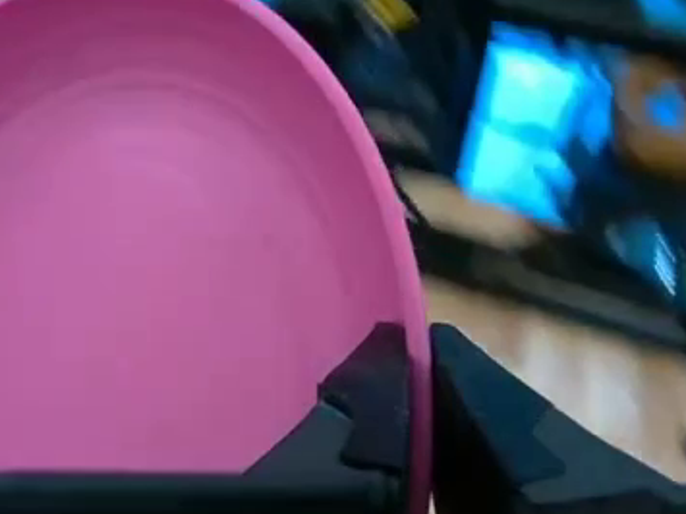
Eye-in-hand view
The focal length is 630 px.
The spot at (45, 257) sits 162 mm from the camera.
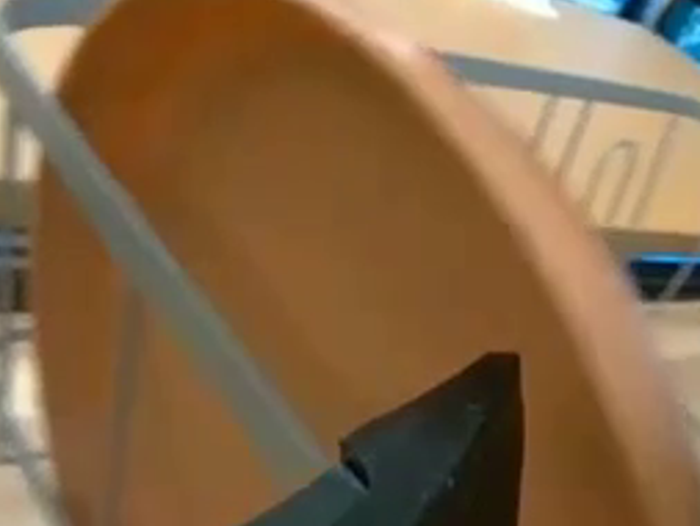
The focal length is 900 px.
The spot at (26, 405) sits 322 mm from the camera.
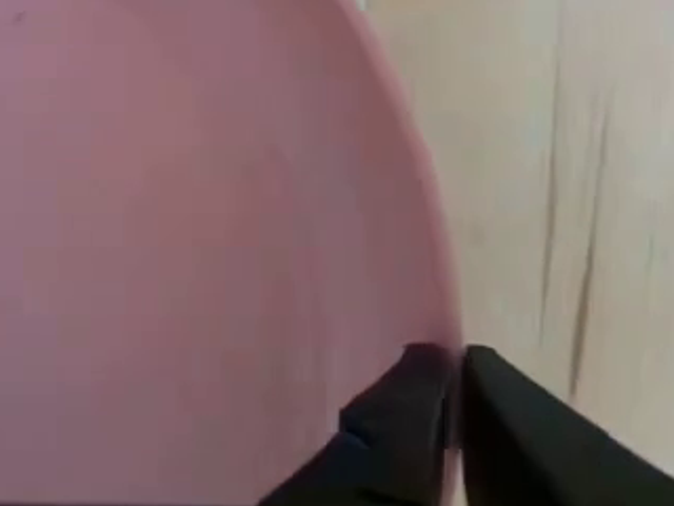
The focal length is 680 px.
The spot at (137, 159) sits 133 mm from the camera.
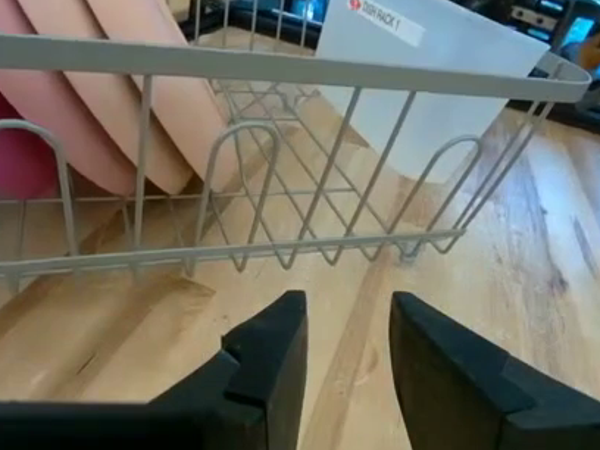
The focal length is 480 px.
The spot at (240, 43) sits 666 mm from the camera.
